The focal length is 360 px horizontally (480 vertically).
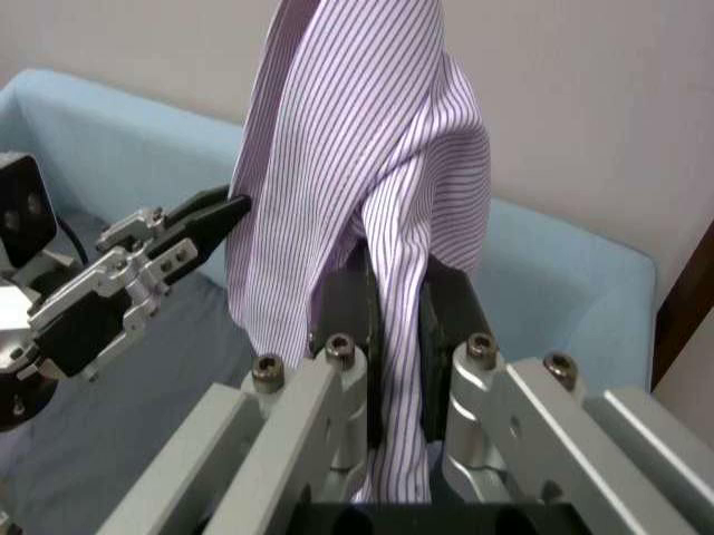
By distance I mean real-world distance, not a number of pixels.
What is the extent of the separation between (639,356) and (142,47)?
1129 mm

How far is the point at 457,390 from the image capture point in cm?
9.2

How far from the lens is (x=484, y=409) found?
8.8cm

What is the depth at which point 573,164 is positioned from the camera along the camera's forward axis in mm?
604

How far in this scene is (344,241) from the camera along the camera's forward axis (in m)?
0.14

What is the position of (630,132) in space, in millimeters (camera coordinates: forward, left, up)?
(547, -419, 155)

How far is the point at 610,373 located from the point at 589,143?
0.27m

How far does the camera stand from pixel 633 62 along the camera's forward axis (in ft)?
1.65

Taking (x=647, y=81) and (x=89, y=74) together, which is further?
(x=89, y=74)

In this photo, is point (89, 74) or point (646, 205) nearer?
point (646, 205)

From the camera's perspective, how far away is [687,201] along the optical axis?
55.6 cm

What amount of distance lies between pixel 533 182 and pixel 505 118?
0.10 m

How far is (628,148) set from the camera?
559mm

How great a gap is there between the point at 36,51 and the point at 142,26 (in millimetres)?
466

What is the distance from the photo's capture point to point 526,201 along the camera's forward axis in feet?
2.20

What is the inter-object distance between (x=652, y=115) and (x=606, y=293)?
0.21 metres

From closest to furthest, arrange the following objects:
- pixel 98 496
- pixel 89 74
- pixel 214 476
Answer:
pixel 214 476 < pixel 98 496 < pixel 89 74

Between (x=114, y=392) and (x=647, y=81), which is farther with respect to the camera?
(x=114, y=392)

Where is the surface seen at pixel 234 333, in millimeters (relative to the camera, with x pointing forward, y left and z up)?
(896, 292, -119)

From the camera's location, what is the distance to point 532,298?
655 mm

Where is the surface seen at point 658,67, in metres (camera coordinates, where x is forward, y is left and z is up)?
(0.495, -0.417, 0.207)

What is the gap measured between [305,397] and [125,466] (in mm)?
847

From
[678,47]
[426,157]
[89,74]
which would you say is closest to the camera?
[426,157]
